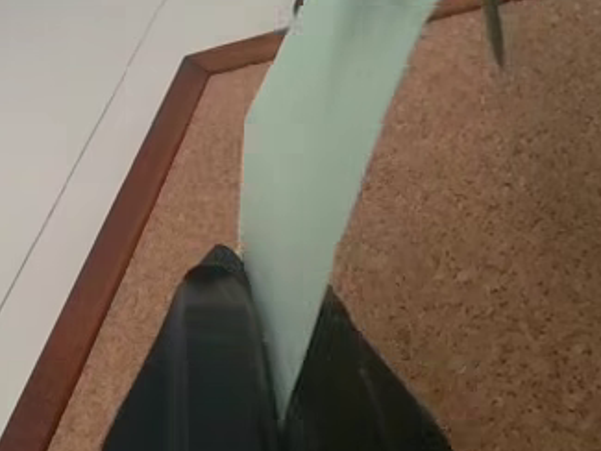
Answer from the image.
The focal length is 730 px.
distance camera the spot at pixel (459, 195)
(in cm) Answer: Roughly 20.2 centimetres.
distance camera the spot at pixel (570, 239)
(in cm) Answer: Roughly 17.9 centimetres.
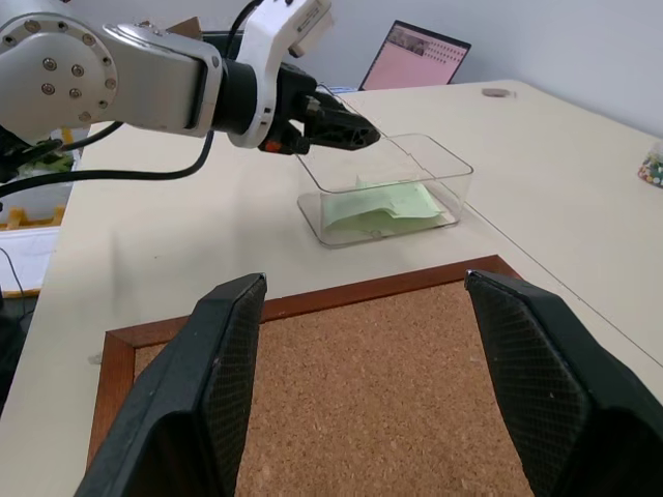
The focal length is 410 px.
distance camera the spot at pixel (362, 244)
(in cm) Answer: Roughly 36.4 centimetres.
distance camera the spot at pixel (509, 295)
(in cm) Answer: Roughly 8.0 centimetres.
